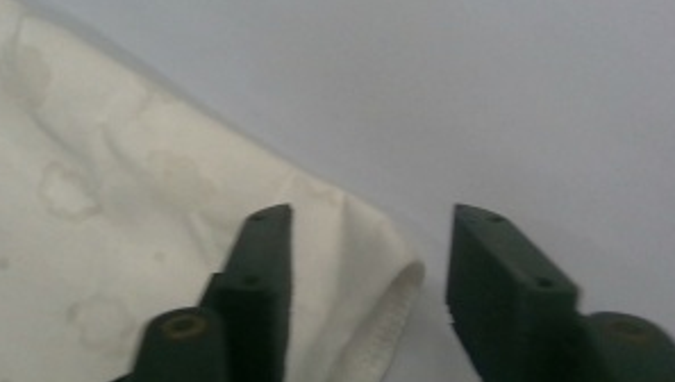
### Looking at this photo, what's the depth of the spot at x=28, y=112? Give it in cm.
14.4

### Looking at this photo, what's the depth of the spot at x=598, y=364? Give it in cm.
6.2

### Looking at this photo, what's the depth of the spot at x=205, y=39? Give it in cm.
15.6

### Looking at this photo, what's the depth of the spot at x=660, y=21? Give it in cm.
16.0

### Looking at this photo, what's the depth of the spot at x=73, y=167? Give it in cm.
13.9

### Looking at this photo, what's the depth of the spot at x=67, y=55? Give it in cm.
14.8

